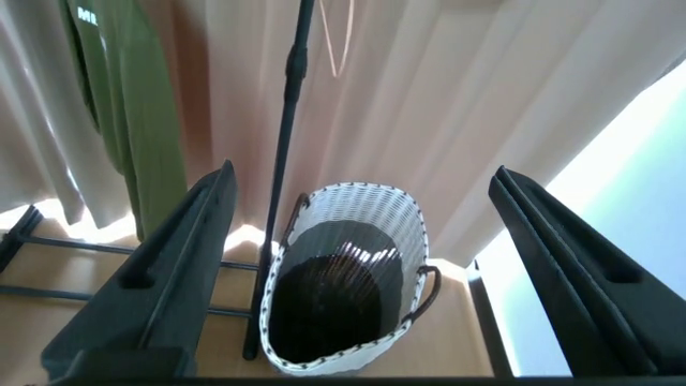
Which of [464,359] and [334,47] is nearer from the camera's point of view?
[334,47]

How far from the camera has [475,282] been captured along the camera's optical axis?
1.270 m

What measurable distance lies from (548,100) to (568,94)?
0.045 meters

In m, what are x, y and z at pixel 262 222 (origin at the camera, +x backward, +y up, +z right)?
(-1.170, -0.093, -0.267)

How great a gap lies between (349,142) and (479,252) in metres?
0.658

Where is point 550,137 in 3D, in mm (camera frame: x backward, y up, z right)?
(-948, 157, 572)

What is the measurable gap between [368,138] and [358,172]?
0.324ft

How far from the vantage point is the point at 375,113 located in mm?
929

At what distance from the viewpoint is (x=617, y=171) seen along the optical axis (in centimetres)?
89.8

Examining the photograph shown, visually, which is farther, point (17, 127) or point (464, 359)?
point (464, 359)

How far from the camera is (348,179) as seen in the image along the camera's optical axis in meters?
0.998

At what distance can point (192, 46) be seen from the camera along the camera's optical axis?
0.699 m

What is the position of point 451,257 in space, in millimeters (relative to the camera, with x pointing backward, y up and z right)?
(-1303, -236, 412)

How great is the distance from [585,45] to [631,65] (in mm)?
112

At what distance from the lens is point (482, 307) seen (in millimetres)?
1212

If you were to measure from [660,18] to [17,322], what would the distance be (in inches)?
64.52

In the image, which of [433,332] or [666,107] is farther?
[433,332]

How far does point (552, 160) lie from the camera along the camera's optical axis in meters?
0.981

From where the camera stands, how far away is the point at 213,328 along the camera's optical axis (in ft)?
3.090

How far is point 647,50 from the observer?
774 mm

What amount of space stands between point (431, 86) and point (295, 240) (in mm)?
516
